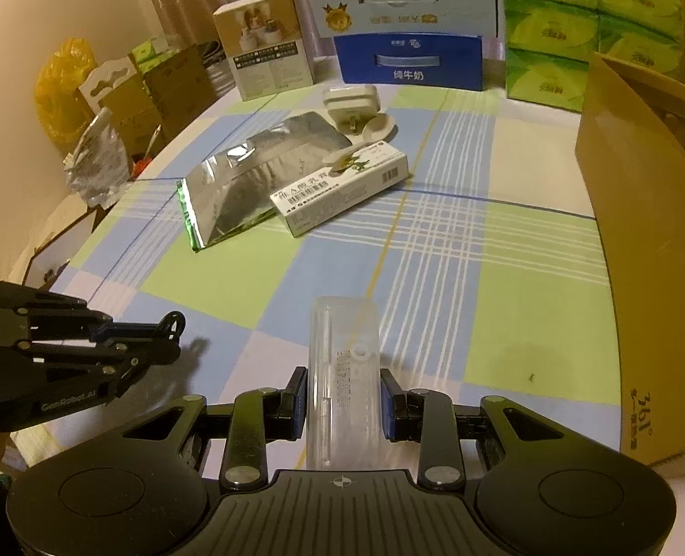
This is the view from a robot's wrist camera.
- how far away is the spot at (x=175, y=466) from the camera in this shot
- About 5.2 cm
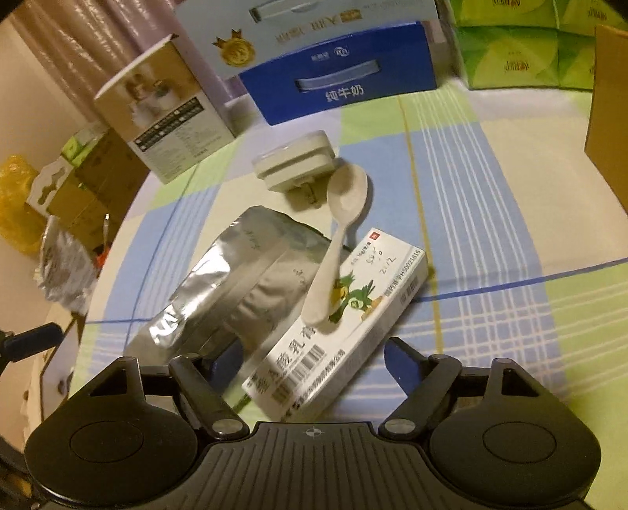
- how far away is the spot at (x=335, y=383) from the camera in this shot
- About 14.4 cm
